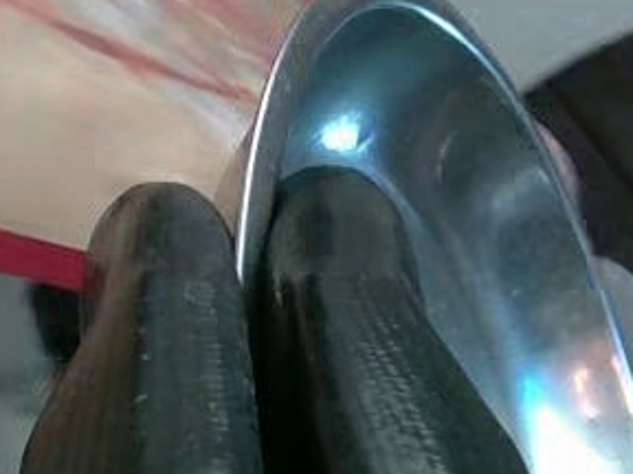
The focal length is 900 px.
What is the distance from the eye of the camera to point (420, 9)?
0.165 m

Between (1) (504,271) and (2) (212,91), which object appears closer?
(1) (504,271)

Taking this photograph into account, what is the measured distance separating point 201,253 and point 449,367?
24mm

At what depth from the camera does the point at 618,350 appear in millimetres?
233

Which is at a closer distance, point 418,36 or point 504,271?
point 418,36

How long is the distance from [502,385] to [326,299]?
0.156 m

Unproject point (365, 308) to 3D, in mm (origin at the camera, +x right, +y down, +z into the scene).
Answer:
(4, 6, 73)

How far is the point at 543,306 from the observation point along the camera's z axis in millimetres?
230

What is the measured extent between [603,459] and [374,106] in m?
0.111

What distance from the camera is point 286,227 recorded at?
0.307 feet

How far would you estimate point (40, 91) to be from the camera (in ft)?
1.035

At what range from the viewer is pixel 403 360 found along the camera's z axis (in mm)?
68

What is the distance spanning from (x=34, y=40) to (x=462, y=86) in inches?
8.31

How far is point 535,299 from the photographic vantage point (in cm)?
22.9

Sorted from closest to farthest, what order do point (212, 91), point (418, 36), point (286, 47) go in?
point (286, 47) → point (418, 36) → point (212, 91)

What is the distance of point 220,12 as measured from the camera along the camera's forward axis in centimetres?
54.5

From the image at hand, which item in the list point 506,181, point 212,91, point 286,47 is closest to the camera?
point 286,47

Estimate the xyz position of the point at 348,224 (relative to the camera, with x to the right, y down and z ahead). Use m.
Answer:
(0.003, -0.001, 0.091)

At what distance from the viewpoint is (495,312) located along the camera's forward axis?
0.225m

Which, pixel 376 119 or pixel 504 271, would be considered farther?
pixel 504 271

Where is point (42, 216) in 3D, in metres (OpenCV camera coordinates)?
(-0.084, -0.006, 0.263)

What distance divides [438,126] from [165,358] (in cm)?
14.2

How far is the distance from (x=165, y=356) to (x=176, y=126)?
0.323 meters
